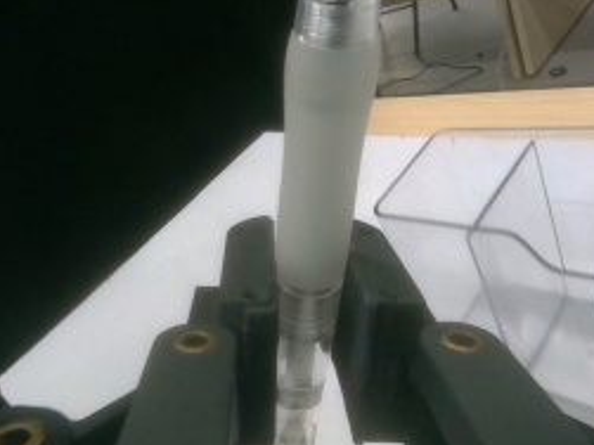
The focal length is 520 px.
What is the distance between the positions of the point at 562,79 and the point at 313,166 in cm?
182.9

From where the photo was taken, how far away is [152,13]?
3.836ft

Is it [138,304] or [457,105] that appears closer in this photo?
[138,304]

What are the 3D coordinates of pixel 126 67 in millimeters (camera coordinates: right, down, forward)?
(-388, -353, 1140)

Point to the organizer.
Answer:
(571,259)

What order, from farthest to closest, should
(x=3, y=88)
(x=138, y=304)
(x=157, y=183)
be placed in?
1. (x=157, y=183)
2. (x=3, y=88)
3. (x=138, y=304)

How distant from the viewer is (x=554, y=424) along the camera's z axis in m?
0.055

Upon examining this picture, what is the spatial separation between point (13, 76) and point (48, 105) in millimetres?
85

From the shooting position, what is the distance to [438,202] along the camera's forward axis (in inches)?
9.65

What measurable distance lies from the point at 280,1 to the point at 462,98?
1006mm

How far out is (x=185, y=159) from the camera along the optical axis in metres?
1.269

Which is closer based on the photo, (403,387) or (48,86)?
(403,387)

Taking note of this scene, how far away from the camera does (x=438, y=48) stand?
85.57 inches

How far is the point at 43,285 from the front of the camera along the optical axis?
106.5 centimetres

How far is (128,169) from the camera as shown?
3.842ft

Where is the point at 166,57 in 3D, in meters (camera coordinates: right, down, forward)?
(-0.312, -0.393, 1.206)

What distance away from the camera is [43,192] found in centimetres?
104.9

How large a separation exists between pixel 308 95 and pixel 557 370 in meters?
0.206
